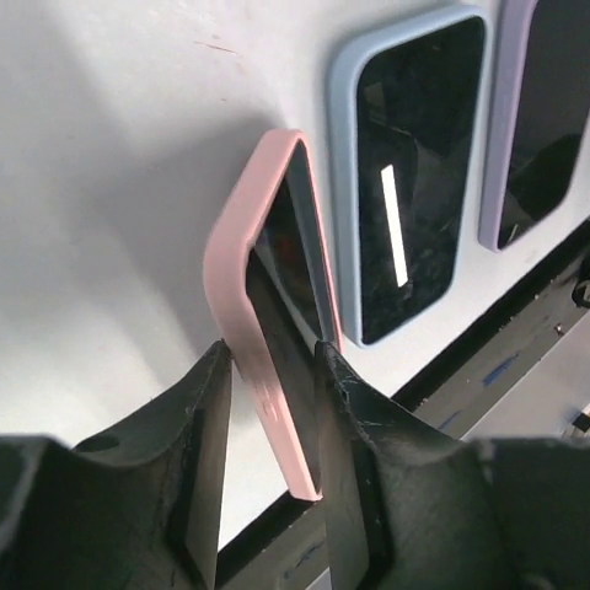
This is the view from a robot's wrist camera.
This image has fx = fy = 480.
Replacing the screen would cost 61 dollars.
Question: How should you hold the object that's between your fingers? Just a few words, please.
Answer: Gently, by its edges

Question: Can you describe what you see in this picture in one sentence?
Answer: Dark gripper fingers are around a tilted pink-edged, phone-like object on a white surface, with a light blue one and a purple one lying nearby.

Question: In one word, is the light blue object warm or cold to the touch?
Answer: Unknown

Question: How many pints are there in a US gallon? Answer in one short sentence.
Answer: There are 8 pints in a US gallon.

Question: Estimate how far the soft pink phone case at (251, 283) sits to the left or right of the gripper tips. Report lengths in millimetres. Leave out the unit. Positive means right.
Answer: -6

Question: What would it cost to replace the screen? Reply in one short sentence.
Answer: It would cost 61 dollars.

